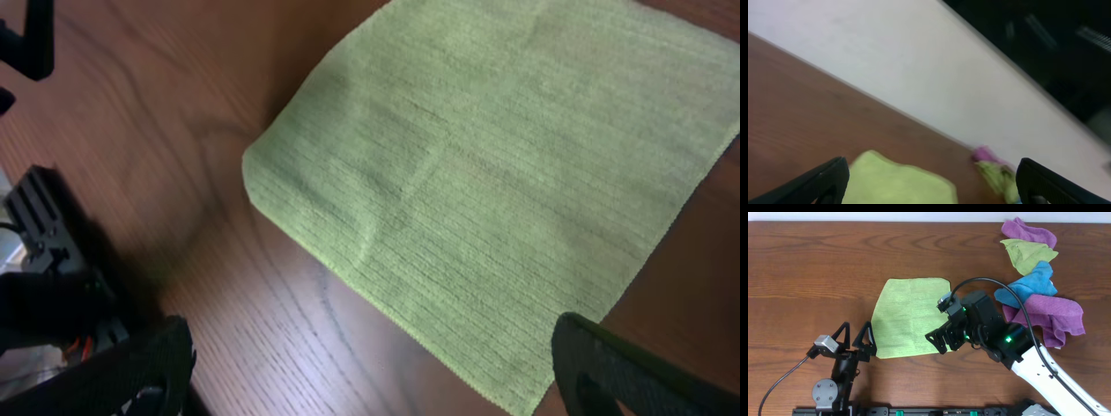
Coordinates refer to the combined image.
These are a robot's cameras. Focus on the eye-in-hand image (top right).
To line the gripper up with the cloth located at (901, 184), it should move 6.2 centimetres to the left and 25.6 centimetres down.
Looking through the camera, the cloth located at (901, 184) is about 39.0 centimetres away.
